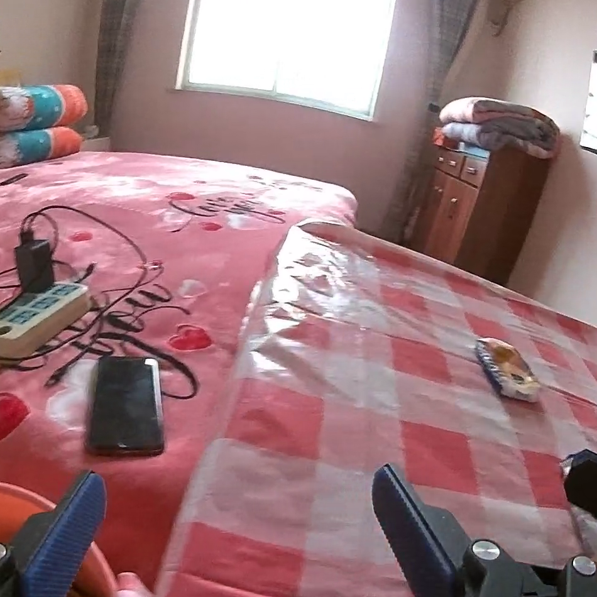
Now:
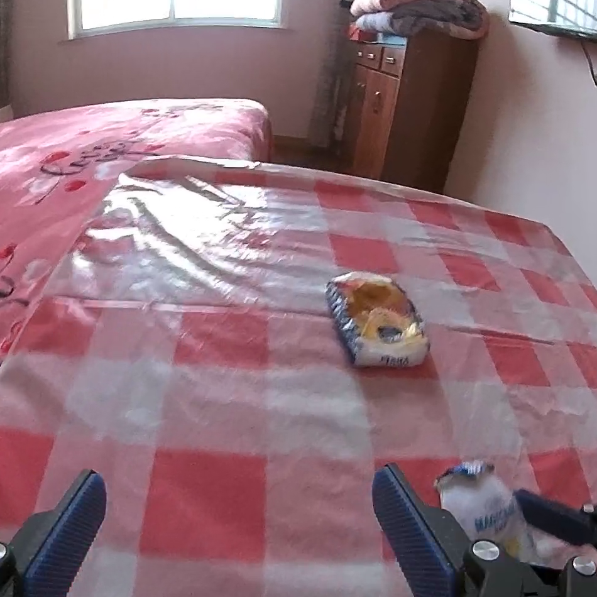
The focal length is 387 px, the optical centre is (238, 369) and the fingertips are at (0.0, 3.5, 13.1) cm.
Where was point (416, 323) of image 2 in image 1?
[531, 376]
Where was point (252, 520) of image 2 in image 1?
[468, 470]
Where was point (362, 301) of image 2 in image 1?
[497, 357]
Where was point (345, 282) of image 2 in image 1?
[488, 342]
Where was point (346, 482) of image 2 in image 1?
[510, 459]
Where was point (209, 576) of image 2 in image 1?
[453, 499]
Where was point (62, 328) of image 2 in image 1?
[303, 327]
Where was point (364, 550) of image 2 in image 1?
[526, 497]
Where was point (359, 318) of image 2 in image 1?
[499, 366]
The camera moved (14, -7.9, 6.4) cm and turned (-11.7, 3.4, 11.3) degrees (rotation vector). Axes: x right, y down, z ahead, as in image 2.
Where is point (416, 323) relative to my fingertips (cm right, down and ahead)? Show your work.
Same point in image 1: (531, 376)
Lens distortion: too large to triangulate
Estimated depth ~ 24.3 cm
Right of the camera ~ 12.2 cm
Down from the camera ~ -3.1 cm
Offset = (right, down, depth) - fingertips = (12.2, -3.1, 24.3) - (0.0, 3.5, 13.1) = (12.2, -6.6, 11.2) cm
If I closed now, would that point be between the fingertips? no
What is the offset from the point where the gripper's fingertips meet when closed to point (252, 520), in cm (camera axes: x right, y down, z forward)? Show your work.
Same point in image 1: (468, 470)
Lens distortion: too large to triangulate
Estimated depth ~ 17.0 cm
Right of the camera ~ 0.7 cm
Down from the camera ~ 7.0 cm
Offset = (right, down, depth) - fingertips = (0.7, 7.0, 17.0) - (0.0, 3.5, 13.1) = (0.7, 3.5, 3.9) cm
If I closed now, would that point be between the fingertips? no
